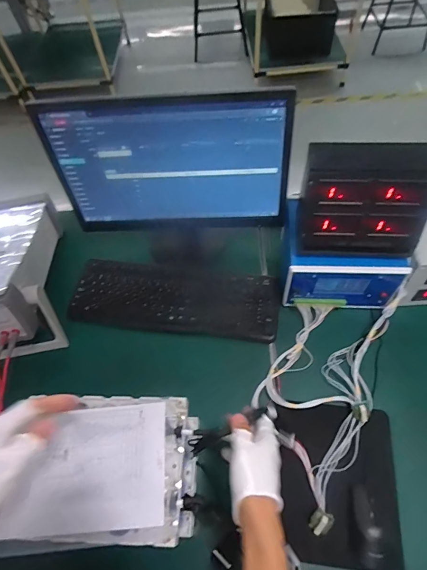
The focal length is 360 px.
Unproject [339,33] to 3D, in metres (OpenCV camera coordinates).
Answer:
(0.794, -1.574, 2.278)

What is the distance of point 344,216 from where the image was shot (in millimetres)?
564

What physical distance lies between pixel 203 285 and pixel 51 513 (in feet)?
1.514

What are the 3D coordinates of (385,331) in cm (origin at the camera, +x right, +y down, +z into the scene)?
(33.8, 9.1, 69.8)

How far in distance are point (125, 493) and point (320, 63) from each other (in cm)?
239.4

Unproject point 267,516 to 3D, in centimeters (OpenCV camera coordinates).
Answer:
(5.8, 24.9, 38.2)

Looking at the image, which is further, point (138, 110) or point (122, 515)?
point (138, 110)

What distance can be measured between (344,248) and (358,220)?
55 millimetres

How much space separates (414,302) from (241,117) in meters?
0.479

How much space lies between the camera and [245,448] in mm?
429

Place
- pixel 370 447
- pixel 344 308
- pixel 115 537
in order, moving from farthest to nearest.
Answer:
pixel 344 308, pixel 370 447, pixel 115 537

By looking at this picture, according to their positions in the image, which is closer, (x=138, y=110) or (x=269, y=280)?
(x=138, y=110)

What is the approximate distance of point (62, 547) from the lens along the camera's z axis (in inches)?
16.99

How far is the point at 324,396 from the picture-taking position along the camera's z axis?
640mm

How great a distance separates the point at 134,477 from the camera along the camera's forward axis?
46.2cm

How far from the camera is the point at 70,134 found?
0.641 m

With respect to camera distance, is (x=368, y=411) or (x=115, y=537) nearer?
(x=115, y=537)

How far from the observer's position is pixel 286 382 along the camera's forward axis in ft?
2.154

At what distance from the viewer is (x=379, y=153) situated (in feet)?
1.739

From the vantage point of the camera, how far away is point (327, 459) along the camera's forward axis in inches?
23.41

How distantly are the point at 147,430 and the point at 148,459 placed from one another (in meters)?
0.036

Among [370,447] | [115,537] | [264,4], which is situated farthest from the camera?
[264,4]

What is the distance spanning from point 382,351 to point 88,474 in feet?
1.904
